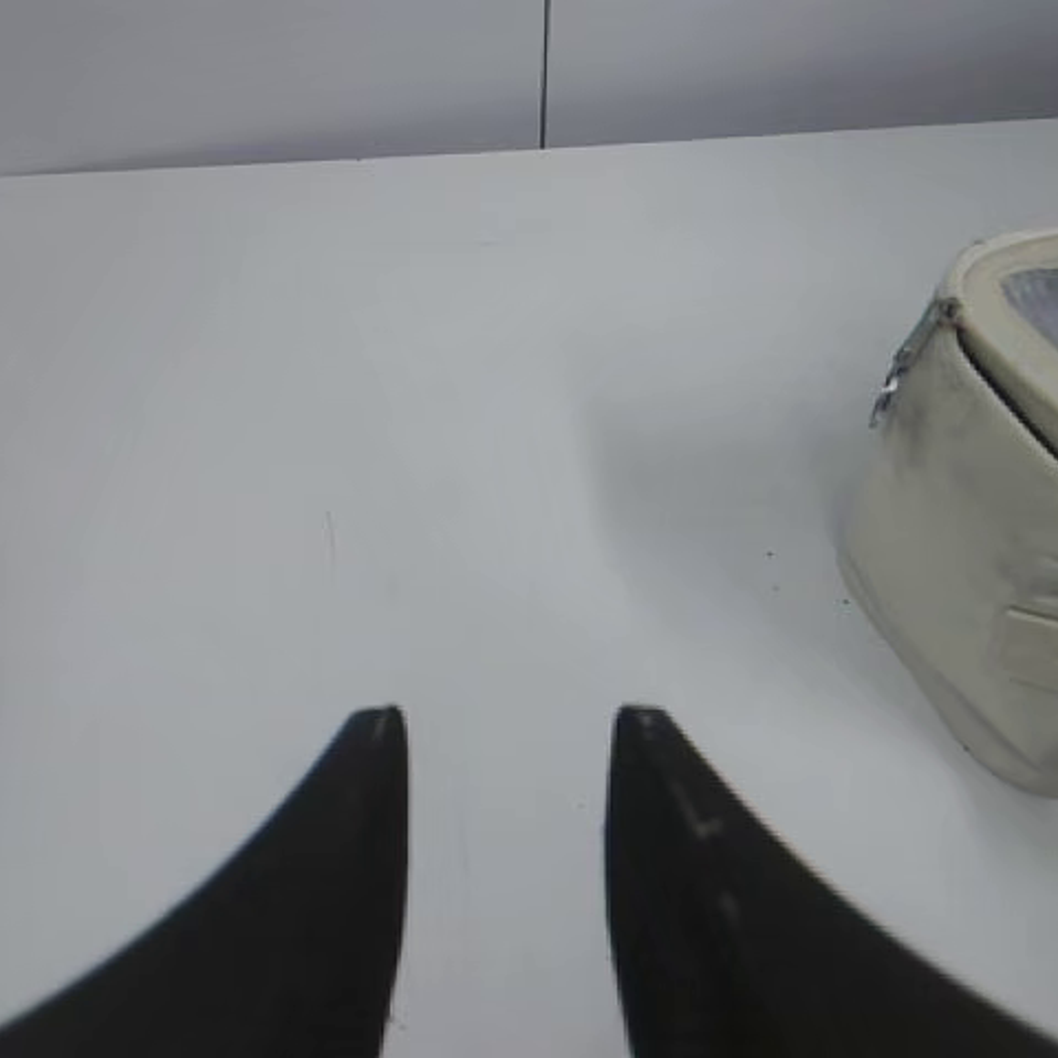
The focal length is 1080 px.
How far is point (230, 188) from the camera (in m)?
0.68
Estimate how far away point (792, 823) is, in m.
0.39
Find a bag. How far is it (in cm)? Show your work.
Position in the image: (1010, 574)
Edge pixels: (1011, 234), (1011, 783)
Size in pixels = 783 - 234 = 549 px
Real size ~ 19.4 cm
Depth = focal length * real size / size in pixels = 1080 * 19.4 / 549 = 38.2 cm
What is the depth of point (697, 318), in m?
0.58
